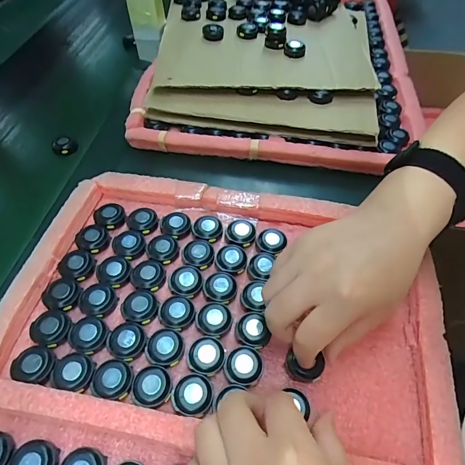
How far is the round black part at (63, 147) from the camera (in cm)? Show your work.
Endpoints: (51, 146), (78, 146)
Actual size ≈ 3.5 cm
Size in pixels = 78 − 51 = 27 px
Focal length ≈ 350 px
Depth = focal length × actual size / size in pixels = 350 × 3.5 / 27 = 45.4 cm
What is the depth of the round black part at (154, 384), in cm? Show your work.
Endpoints: (153, 365), (153, 408)
Actual size ≈ 3.2 cm
Size in pixels = 408 − 365 = 43 px
Depth = focal length × actual size / size in pixels = 350 × 3.2 / 43 = 26.0 cm
